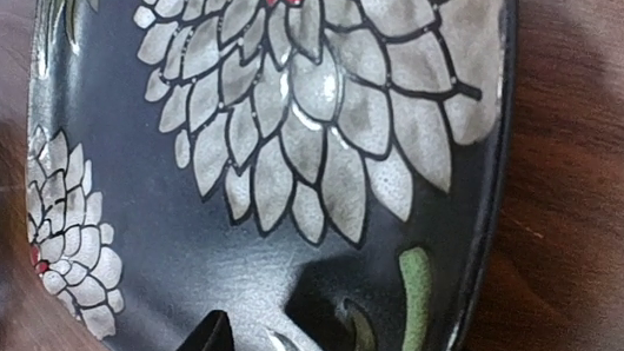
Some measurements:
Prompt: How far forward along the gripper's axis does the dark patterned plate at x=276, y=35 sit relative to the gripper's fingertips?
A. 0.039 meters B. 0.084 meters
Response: A. 0.039 meters

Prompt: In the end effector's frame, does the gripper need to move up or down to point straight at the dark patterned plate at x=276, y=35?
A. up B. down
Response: A. up

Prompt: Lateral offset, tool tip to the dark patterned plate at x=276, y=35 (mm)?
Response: left 12 millimeters

